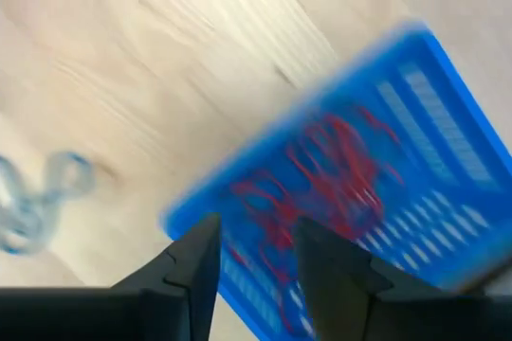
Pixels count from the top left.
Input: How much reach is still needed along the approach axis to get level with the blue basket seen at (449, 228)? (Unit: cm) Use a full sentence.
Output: To be level with the blue basket seen at (449, 228), the gripper must still advance 5.1 cm.
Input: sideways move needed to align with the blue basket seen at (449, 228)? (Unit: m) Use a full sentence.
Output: To line the gripper up with the blue basket seen at (449, 228), it needs to move 0.110 m right.
